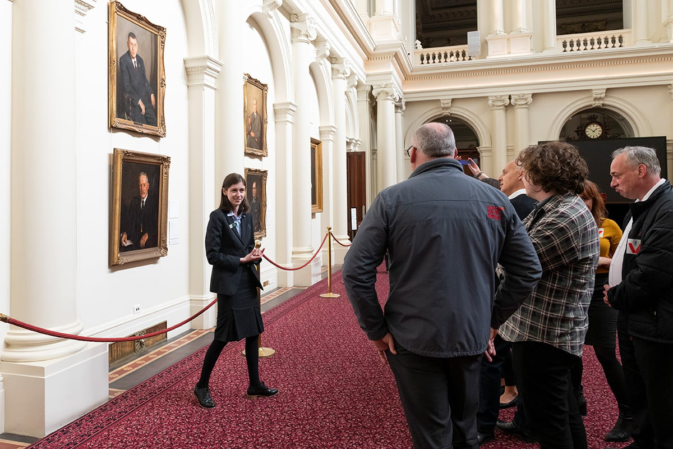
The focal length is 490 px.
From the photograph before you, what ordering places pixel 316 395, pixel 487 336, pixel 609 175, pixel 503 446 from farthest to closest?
1. pixel 609 175
2. pixel 316 395
3. pixel 503 446
4. pixel 487 336

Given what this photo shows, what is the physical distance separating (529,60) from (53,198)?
17.3 metres

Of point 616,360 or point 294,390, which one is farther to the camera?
point 294,390

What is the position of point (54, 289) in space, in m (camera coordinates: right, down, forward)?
(-2.04, 0.47, 3.51)

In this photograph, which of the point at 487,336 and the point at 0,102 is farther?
the point at 0,102

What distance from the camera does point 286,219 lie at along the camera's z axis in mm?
9219

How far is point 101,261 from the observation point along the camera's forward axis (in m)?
4.82

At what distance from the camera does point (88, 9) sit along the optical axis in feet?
14.7

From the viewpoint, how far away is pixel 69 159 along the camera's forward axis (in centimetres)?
360

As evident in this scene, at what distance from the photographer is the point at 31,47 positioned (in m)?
3.44

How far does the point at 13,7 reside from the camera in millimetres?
3461

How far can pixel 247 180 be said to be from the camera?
307 inches

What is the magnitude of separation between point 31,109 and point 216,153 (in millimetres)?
3324

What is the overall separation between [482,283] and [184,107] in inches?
209

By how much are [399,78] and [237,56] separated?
11733mm

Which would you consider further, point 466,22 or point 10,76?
point 466,22

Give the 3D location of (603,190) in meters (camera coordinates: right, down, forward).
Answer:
(8.91, -1.13, 16.20)

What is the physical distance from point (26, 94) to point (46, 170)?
55 centimetres

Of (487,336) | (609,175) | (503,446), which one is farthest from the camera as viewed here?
(609,175)

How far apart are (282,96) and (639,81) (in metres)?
13.9

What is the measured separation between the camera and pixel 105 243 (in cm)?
486

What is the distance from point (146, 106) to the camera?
213 inches

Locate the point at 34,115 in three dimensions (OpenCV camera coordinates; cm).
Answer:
(-213, -77, 343)
